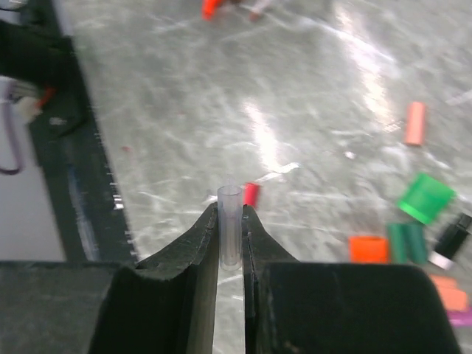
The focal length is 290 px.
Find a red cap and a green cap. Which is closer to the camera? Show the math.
Red cap: pixel (251, 189), depth ≈ 26.6 cm
Green cap: pixel (426, 197), depth ≈ 20.5 cm
Comparison: 20.5 < 26.6
Answer: green cap
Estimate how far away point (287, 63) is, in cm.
25.9
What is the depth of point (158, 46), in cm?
31.7
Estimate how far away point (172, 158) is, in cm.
31.2
